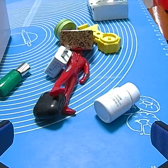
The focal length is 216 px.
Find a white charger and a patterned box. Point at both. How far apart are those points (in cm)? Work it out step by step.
White charger: pixel (56, 64), depth: about 35.5 cm
Patterned box: pixel (76, 39), depth: about 39.2 cm
Offset across the image: about 5.7 cm
Depth offset = 39.2 - 35.5 = 3.7 cm
Distance = sqrt(offset across the image^2 + depth offset^2) = sqrt(5.7^2 + 3.7^2) = 6.8 cm
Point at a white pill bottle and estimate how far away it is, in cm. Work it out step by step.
Location: (117, 102)
Edges: (97, 115), (137, 88)
Apparent span = sqrt((137 - 97)^2 + (115 - 88)^2) = 48 px
Actual span: about 6.9 cm
Depth = focal length * actual span / apparent span = 216 * 6.9 / 48 = 31.1 cm
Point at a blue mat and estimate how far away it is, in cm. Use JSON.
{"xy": [144, 68], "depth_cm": 38.7}
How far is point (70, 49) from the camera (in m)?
0.400
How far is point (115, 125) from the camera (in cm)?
29.4
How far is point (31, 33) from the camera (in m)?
0.515
